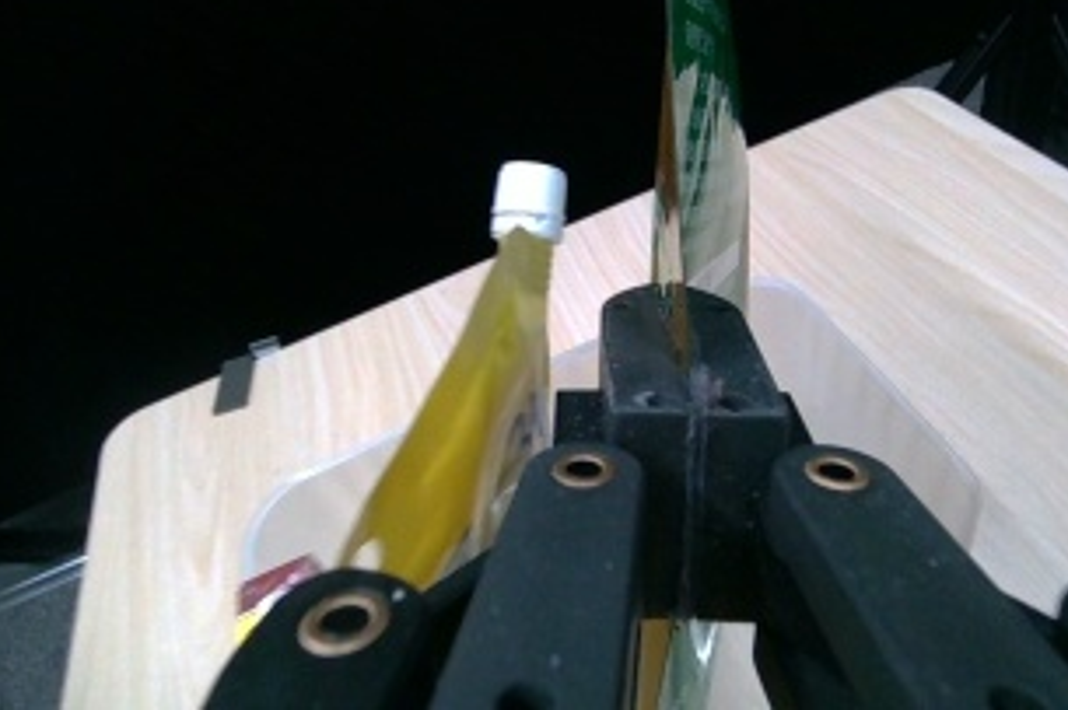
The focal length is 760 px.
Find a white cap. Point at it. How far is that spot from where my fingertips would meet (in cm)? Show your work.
Where the fingertips would meet: at (647, 349), depth ≈ 11.2 cm
White cap: at (530, 208), depth ≈ 21.5 cm
Ahead = object depth − fingertip depth = 21.5 − 11.2 = 10.3 cm
Right of the fingertips ≈ -2.5 cm
Down from the fingertips ≈ -3.2 cm
Straight-line distance = √(ahead² + right² + down²) = √(10.3² + (-2.5)² + (-3.2)²) = 11.1 cm
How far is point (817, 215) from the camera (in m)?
0.476
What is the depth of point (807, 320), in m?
0.309
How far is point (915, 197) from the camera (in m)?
0.465
